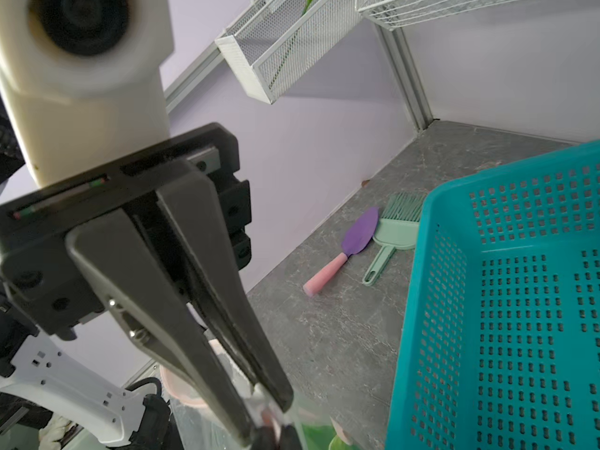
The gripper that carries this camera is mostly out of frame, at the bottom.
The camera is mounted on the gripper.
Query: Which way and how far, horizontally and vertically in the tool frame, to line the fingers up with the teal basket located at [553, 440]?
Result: right by 0.261 m, then down by 0.179 m
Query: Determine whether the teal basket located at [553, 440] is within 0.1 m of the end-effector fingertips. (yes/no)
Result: no
